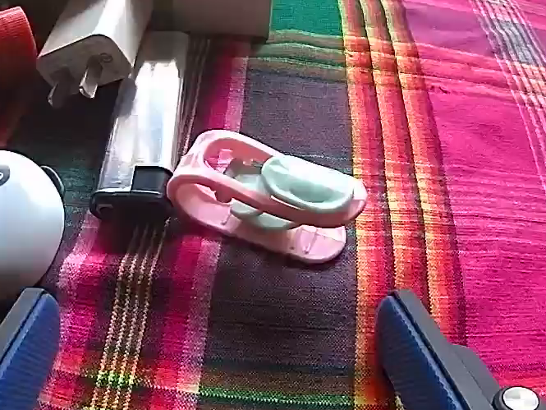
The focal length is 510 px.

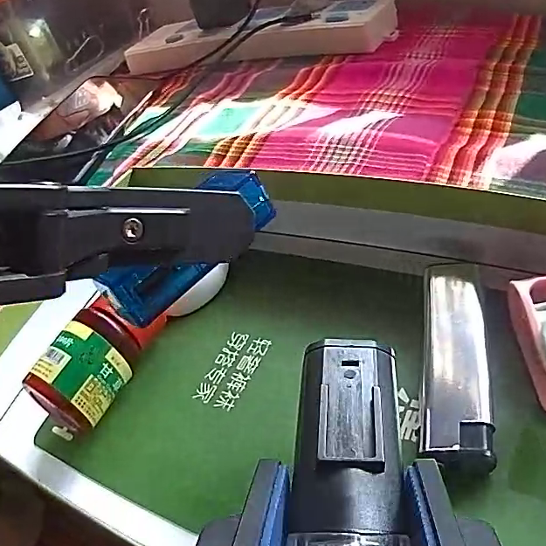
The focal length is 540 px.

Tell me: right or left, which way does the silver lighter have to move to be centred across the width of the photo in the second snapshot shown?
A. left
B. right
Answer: A
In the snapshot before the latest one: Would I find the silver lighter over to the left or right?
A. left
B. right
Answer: A
